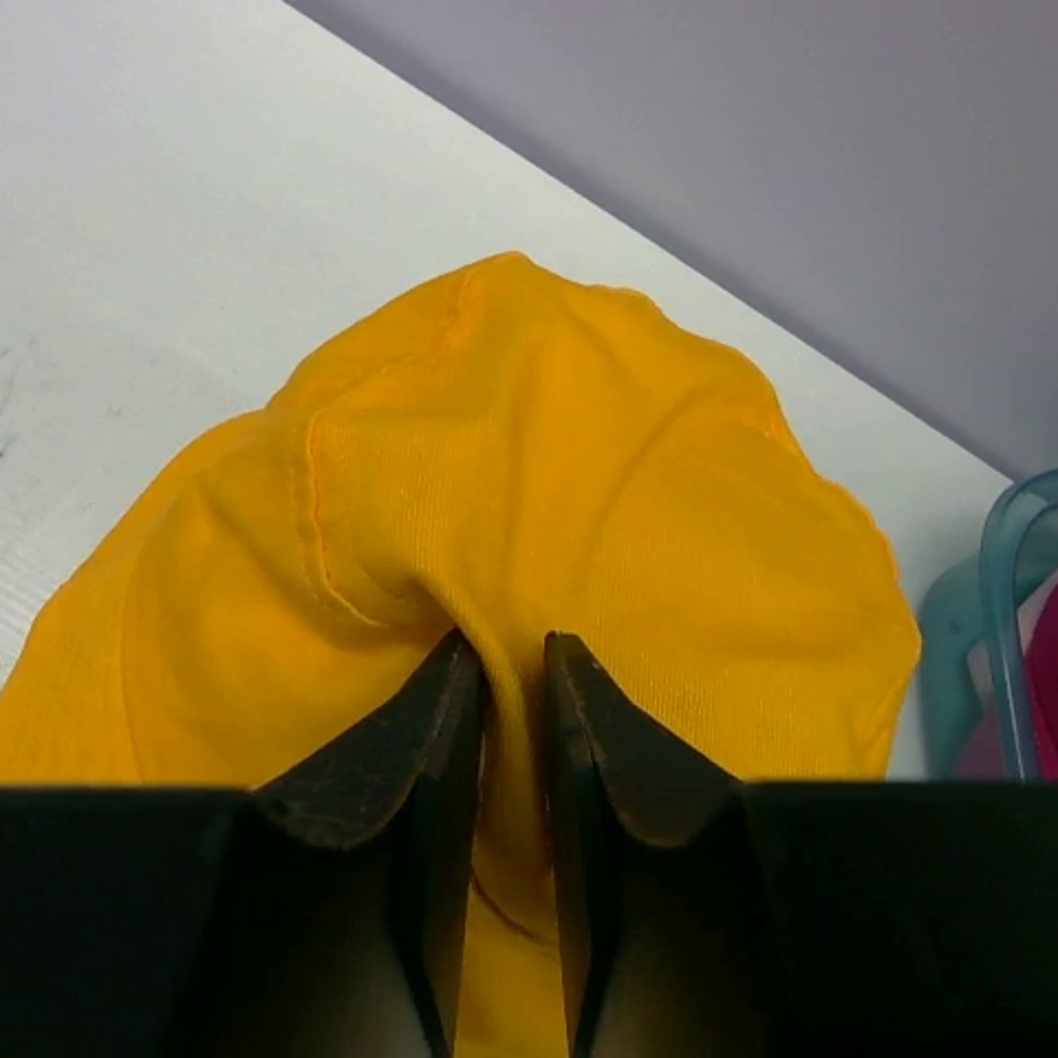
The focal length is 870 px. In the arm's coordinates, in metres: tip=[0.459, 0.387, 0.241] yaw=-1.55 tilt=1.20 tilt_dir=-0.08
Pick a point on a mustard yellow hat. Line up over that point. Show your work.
Mustard yellow hat: at (514, 457)
Going straight down, the gripper lands at: (496, 635)
Offset right in the picture: about 0.003 m
Offset up in the picture: about 0.033 m
Picture right, in the arm's axes = (cos(yaw), sin(yaw)) = (cos(-1.55), sin(-1.55)) = (0.021, -1.000)
Picture up, in the arm's axes = (-sin(yaw), cos(yaw)) = (1.000, 0.021)
Move = offset right * picture right + offset up * picture up = 0.003 * (0.021, -1.000) + 0.033 * (1.000, 0.021) = (0.033, -0.002) m
Goal = tip + move = (0.459, 0.387) + (0.033, -0.002) = (0.492, 0.385) m
Length of the move = sqrt(0.033^2 + (-0.002)^2) = 0.033 m
Lined up to begin with (within 0.02 m)? 0.033 >= 0.02, so no
